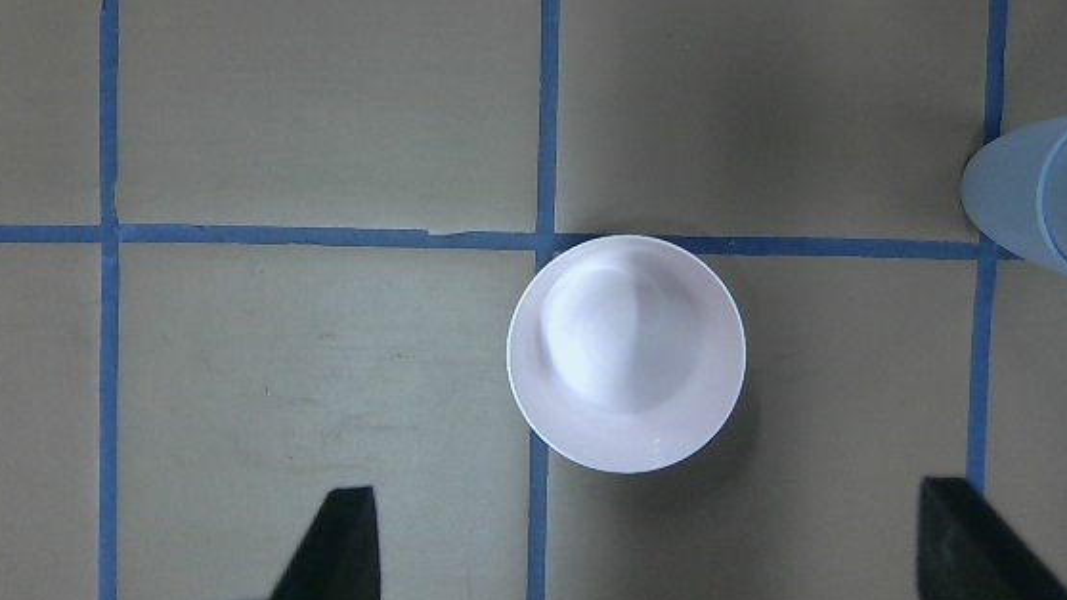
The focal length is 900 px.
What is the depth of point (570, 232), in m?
0.489
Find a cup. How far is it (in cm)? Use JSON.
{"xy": [626, 333], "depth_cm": 48.5}
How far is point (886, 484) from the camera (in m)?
0.495
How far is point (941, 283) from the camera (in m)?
0.486
